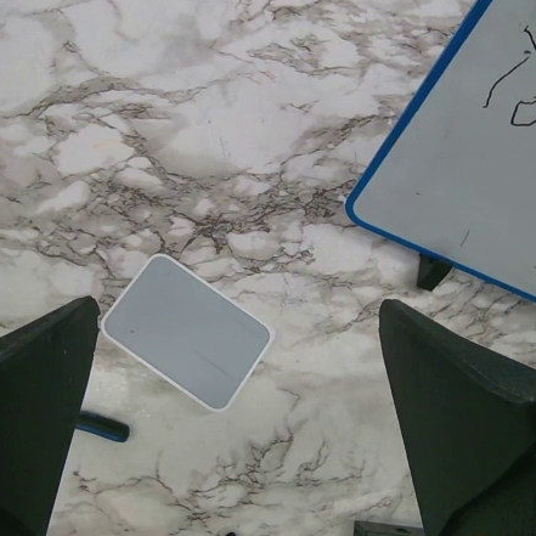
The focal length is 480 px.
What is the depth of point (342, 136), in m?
0.40
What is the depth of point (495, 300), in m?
0.38
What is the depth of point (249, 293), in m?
0.36
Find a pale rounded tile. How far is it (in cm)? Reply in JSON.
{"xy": [187, 348], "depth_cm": 32.0}
